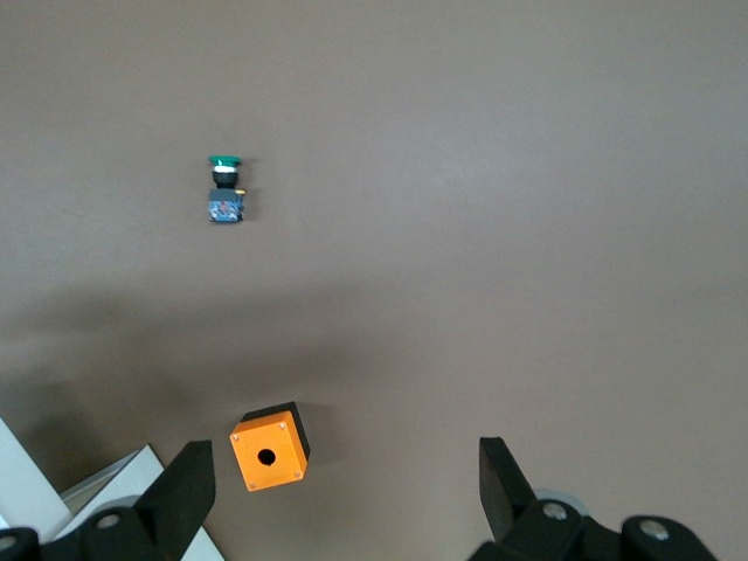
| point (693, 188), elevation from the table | 0.0 cm |
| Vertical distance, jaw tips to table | 41.9 cm |
